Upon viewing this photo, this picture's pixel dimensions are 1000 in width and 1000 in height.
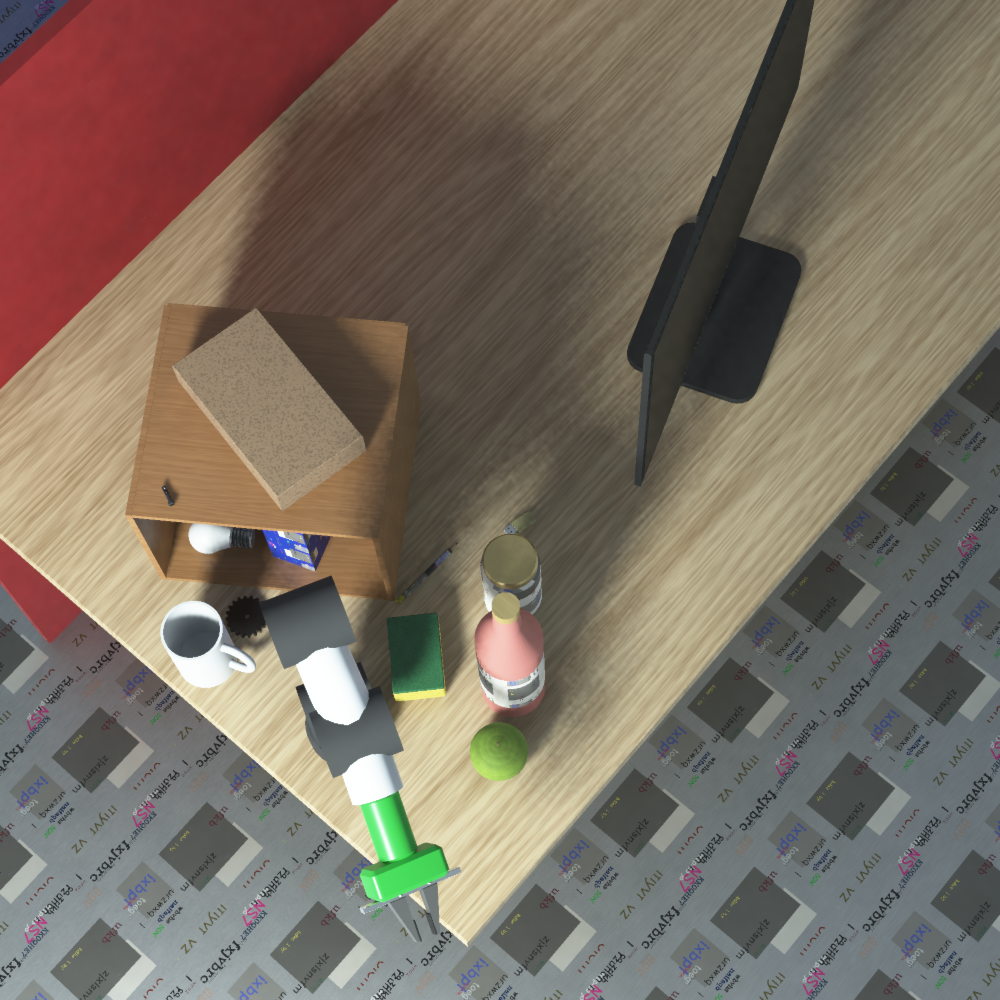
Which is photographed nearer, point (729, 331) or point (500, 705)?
point (500, 705)

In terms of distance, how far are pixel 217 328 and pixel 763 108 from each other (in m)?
0.669

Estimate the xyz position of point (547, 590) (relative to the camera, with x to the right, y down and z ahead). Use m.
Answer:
(0.057, 0.109, 2.499)

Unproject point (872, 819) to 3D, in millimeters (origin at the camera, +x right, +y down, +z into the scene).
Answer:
(557, 477, 3108)

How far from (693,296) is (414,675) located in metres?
0.549

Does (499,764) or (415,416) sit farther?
(415,416)

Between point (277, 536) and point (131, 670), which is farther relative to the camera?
point (131, 670)

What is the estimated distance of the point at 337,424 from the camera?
2.301 metres

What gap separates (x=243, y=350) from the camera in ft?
7.668

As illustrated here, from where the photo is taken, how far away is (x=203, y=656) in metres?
2.366

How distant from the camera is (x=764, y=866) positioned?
10.129 feet

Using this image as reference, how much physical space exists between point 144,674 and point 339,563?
2.697 feet

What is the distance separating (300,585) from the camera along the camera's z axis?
250.4cm

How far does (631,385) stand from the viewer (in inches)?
102.08

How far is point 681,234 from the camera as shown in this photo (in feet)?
8.714

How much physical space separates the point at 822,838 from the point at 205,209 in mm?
1297

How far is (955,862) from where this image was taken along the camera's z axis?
308.0 centimetres
